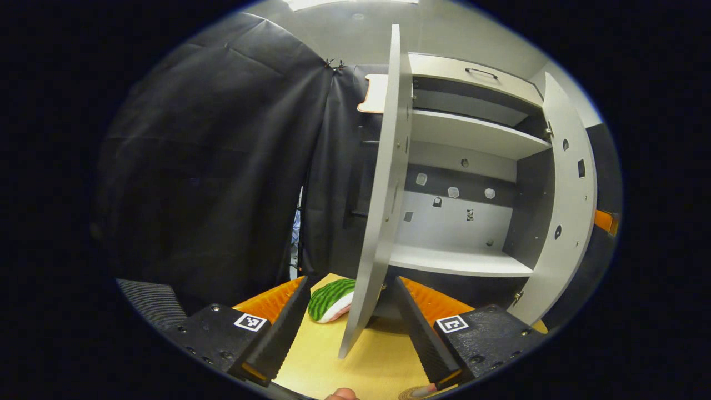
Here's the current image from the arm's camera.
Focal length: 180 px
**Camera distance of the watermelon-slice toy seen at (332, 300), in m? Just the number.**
0.478

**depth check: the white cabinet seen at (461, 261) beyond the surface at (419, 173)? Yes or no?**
no

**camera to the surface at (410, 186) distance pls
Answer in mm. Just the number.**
658

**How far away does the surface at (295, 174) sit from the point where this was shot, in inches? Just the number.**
25.4

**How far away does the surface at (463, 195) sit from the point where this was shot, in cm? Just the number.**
58.2

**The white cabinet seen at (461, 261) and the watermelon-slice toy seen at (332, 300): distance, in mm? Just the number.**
412

